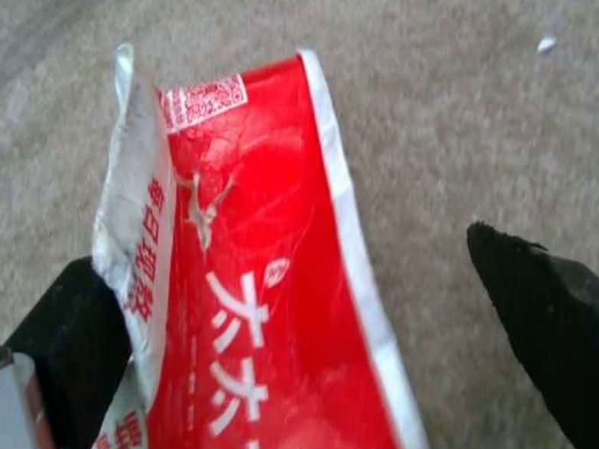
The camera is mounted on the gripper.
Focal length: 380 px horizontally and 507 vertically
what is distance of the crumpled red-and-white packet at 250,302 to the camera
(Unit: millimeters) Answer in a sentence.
That's 125 mm.
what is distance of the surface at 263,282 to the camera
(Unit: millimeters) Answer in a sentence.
That's 128 mm.
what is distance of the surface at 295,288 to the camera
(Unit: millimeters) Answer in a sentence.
That's 126 mm.
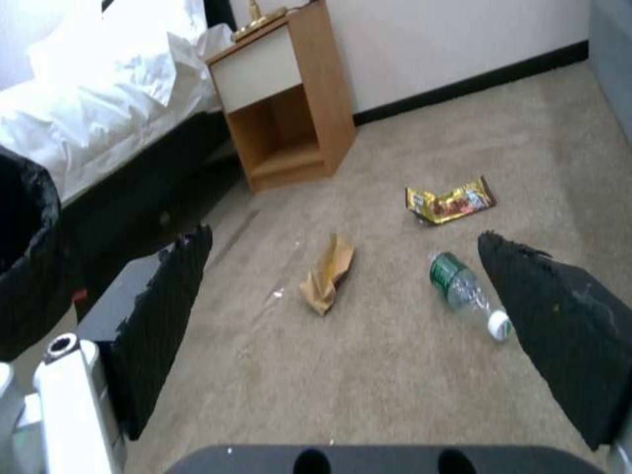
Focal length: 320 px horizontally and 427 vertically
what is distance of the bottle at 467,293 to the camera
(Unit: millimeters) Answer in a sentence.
That's 534 mm.
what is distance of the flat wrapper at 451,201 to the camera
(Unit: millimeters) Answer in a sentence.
That's 775 mm.
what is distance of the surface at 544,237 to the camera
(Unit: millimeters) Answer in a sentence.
That's 607 mm.
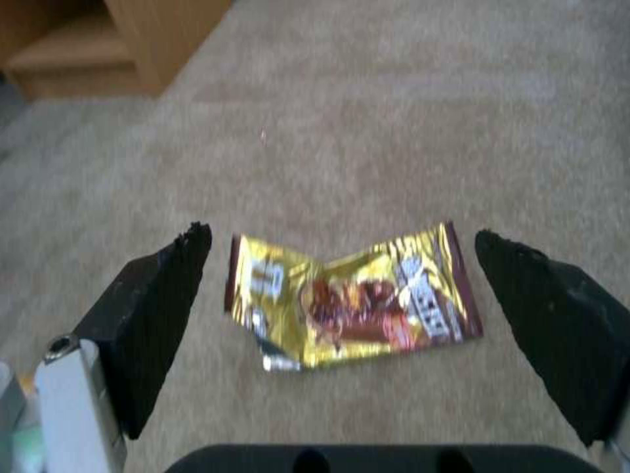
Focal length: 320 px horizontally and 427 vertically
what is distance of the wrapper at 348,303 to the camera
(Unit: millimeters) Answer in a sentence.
That's 270 mm.
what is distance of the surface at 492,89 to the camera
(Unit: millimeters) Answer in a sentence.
That's 395 mm.
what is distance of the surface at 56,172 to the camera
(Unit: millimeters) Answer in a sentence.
That's 527 mm.
